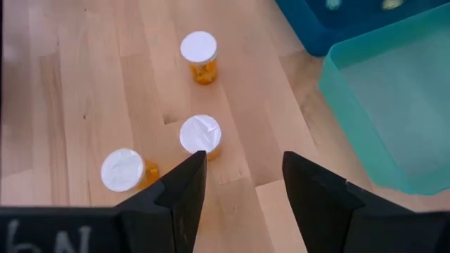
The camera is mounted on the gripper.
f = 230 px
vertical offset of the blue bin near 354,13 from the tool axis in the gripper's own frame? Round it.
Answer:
up 10 centimeters
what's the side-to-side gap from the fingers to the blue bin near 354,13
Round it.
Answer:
right 20 centimeters
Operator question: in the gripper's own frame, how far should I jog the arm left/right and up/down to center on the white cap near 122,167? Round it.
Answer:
left 12 centimeters; down 7 centimeters
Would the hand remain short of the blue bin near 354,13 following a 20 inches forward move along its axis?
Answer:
no
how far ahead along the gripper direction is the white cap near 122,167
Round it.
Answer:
11 centimeters
